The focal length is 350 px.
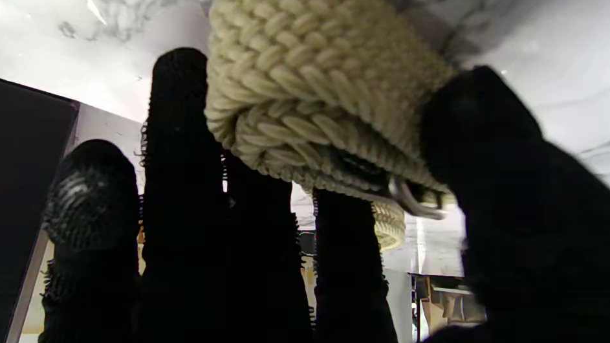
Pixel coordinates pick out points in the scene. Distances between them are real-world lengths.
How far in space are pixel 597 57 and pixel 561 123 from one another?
0.139 ft

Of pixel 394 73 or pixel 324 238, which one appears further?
pixel 324 238

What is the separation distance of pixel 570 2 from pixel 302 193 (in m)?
0.21

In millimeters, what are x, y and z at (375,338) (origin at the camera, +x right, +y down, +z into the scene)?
(21, 51, 116)

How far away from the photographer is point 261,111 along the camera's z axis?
0.245ft

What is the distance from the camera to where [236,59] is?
0.07m

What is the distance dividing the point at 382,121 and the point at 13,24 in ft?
0.38

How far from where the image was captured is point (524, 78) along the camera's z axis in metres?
0.12

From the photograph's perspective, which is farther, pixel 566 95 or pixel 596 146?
pixel 596 146

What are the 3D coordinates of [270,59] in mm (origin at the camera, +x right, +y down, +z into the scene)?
(-7, -22, 69)

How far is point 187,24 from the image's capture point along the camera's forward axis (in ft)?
0.32

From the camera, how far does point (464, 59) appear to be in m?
0.11

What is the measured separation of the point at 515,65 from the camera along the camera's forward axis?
110 millimetres

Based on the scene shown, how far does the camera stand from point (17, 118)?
0.432 ft

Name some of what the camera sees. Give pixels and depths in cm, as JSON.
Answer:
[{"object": "braided tan coil", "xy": [306, 83], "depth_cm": 6.8}]

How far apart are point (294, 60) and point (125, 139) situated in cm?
15.7

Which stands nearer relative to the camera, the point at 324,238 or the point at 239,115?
the point at 239,115

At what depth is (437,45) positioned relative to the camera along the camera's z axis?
4.03 inches
